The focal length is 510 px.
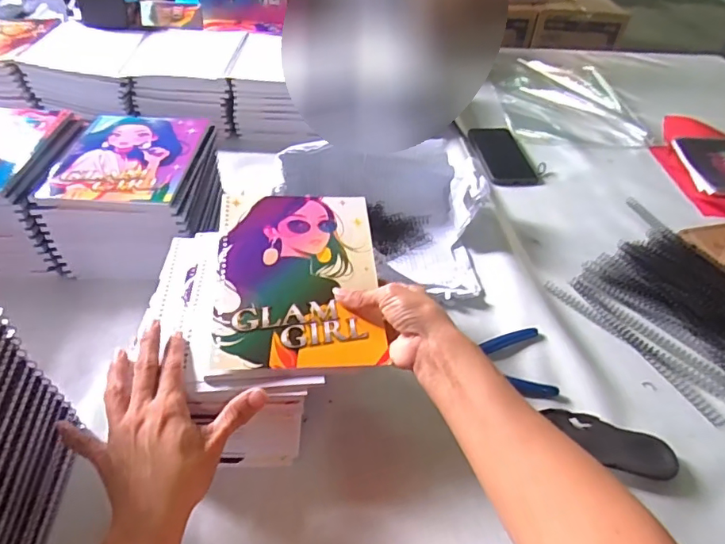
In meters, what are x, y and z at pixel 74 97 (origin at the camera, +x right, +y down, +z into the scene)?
(-0.468, -0.284, 0.829)

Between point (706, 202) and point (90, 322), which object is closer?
point (90, 322)

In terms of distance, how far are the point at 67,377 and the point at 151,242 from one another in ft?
0.529

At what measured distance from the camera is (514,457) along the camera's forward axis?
1.082ft

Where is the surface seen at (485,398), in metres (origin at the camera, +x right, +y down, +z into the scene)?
(0.086, 0.089, 0.360)

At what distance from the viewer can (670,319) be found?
601mm

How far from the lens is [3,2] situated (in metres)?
1.049

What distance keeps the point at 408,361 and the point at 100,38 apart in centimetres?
80.2

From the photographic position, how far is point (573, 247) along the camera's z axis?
697 millimetres

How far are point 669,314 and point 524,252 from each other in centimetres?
18.1

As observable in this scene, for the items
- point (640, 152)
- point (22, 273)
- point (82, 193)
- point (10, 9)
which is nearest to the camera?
point (82, 193)

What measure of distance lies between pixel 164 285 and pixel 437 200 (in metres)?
0.402

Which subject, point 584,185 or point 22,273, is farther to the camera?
point 584,185

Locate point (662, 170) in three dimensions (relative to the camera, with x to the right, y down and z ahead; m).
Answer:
(0.510, -0.173, 0.867)

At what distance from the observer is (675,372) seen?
546 mm

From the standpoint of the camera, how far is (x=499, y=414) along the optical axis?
350 millimetres

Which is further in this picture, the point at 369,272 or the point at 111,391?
the point at 369,272

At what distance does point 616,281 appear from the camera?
643 millimetres

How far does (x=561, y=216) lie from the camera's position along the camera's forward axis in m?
0.762

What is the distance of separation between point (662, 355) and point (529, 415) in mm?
303

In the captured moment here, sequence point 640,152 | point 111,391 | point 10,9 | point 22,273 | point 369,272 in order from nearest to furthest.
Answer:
point 111,391 → point 369,272 → point 22,273 → point 640,152 → point 10,9

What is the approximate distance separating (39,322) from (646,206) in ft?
2.734

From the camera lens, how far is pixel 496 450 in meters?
0.339
